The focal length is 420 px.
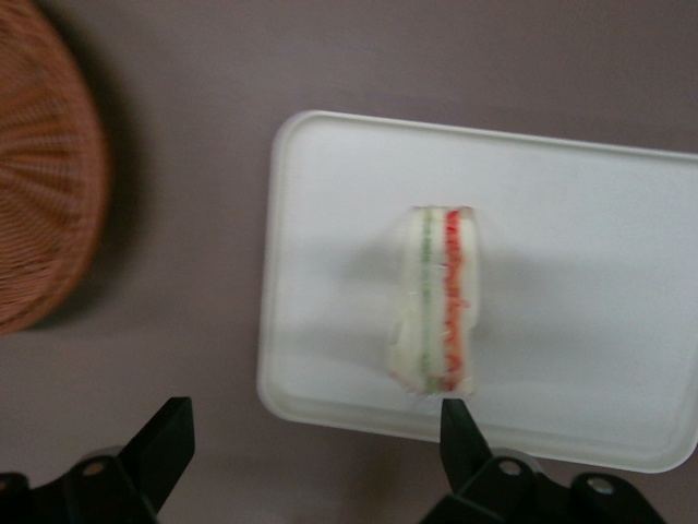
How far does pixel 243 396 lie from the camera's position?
0.394m

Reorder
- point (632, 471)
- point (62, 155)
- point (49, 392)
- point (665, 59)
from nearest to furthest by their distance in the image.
point (665, 59)
point (62, 155)
point (632, 471)
point (49, 392)

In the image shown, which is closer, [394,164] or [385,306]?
[394,164]

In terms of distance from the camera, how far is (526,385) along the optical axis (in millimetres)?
367

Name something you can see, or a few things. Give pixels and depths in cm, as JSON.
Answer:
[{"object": "tray", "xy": [589, 207], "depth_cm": 32.8}]

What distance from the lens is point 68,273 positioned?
32.0 cm

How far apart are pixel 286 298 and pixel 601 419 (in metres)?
0.295

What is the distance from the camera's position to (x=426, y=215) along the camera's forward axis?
335mm

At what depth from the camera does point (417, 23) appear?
0.310m

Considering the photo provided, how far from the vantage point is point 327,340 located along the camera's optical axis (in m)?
0.372

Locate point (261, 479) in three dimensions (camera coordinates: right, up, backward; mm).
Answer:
(-89, -209, -414)

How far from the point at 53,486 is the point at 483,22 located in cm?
35.1

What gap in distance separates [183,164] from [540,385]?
1.169ft

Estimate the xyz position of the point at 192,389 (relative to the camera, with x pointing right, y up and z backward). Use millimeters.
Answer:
(-150, -114, -397)

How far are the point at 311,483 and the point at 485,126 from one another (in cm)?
35.9

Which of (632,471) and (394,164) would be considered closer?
(394,164)

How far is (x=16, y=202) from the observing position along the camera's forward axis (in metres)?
0.354

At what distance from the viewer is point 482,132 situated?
12.57 inches
